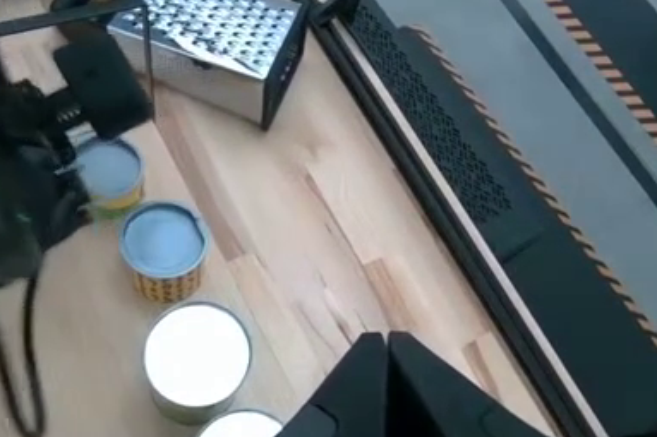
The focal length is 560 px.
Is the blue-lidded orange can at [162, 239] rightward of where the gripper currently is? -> No.
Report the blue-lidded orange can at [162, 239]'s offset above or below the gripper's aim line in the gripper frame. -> 7.4cm down.
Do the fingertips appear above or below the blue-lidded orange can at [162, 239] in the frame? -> Below.
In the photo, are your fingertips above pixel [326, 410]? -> Yes.
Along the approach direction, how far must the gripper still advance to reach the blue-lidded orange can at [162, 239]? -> 30.1cm.
